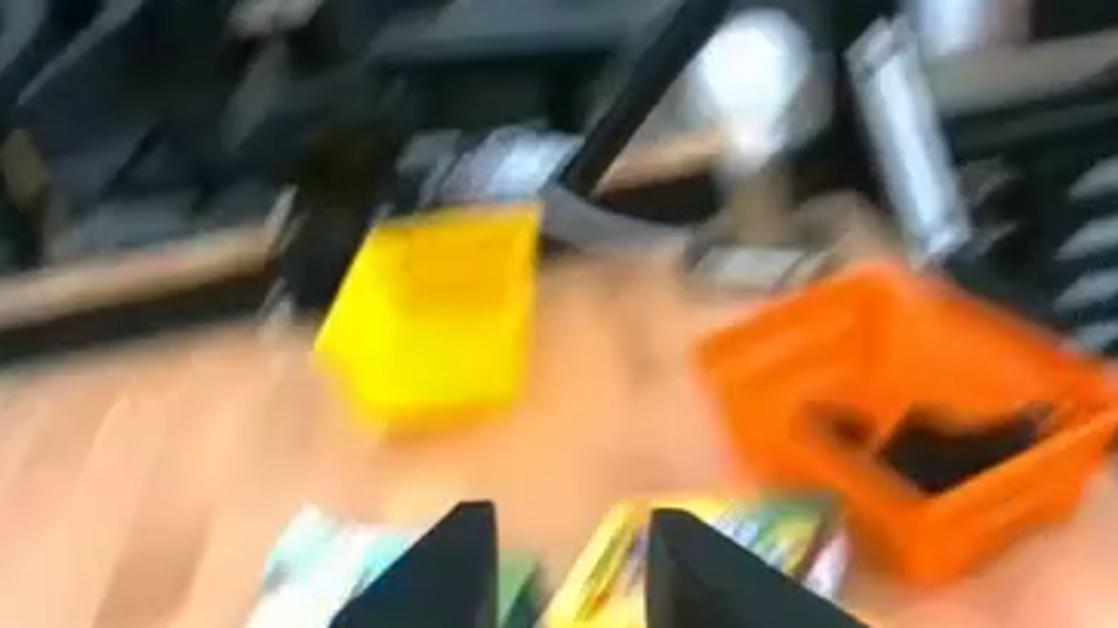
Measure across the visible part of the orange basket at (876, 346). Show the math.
Physical size ~ 15.4 cm
Opposite edges: (769, 308), (1071, 511)
Size in the image = sqrt((1071 - 769)**2 + (511 - 308)**2) = 364 px
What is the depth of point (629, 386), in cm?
55.2
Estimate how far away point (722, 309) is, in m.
0.603
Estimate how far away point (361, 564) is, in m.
0.428
